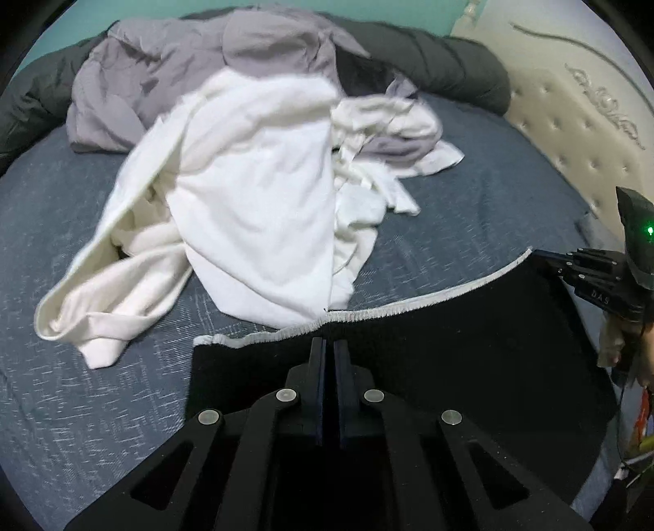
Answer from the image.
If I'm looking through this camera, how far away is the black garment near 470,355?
15.6 cm.

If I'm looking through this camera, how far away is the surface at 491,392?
14.4 cm.

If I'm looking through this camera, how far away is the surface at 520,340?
17.5 cm.

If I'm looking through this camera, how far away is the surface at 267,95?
13.3 cm.

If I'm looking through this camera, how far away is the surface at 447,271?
21.2 cm.

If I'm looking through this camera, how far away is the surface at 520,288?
20.9 cm.

